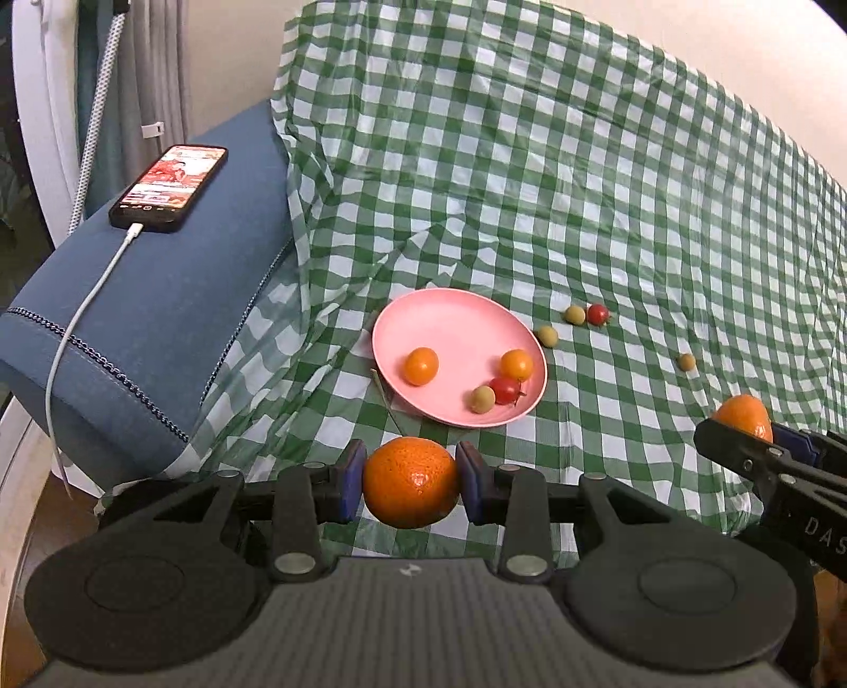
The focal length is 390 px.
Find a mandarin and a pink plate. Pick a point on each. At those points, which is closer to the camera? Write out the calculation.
Mandarin: pixel (410, 481), depth ≈ 11.6 cm
Pink plate: pixel (466, 328), depth ≈ 47.3 cm
Depths: 11.6 < 47.3
Closer to the camera: mandarin
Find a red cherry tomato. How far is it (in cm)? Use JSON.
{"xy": [507, 388], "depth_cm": 40.1}
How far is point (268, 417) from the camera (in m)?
0.33
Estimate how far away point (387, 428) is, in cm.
37.0
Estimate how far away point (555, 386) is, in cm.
43.9
